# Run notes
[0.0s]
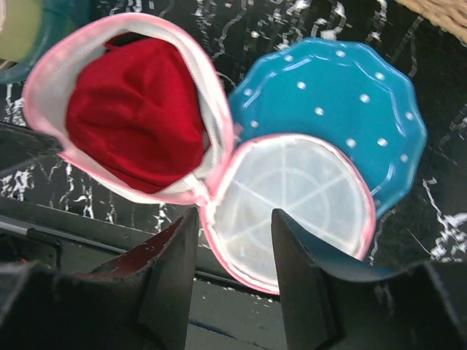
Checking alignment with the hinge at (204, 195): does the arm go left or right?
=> Should be left.
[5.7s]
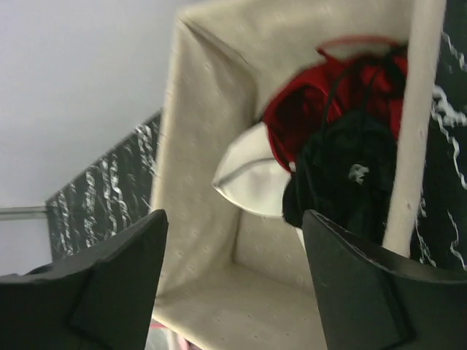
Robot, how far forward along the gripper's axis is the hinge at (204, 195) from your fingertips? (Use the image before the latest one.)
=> About 87 mm along the axis.
